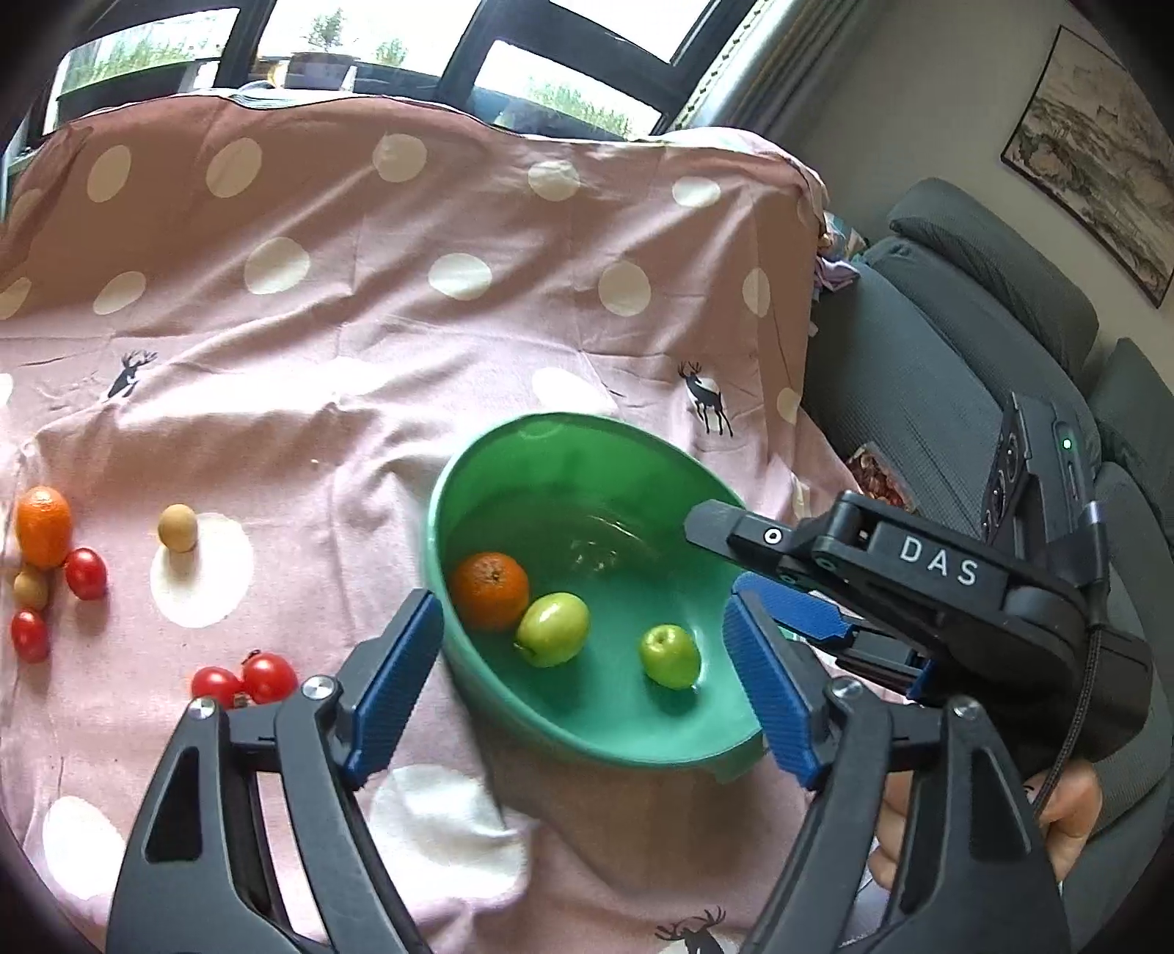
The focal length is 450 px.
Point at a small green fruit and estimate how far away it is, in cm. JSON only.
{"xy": [552, 630], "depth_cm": 21.6}
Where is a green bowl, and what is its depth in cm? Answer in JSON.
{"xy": [588, 501], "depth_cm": 31.3}
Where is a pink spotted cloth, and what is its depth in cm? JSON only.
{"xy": [263, 319], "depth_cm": 28.0}
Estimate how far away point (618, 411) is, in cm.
42.6
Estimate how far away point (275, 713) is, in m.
0.063
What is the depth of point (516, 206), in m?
0.467
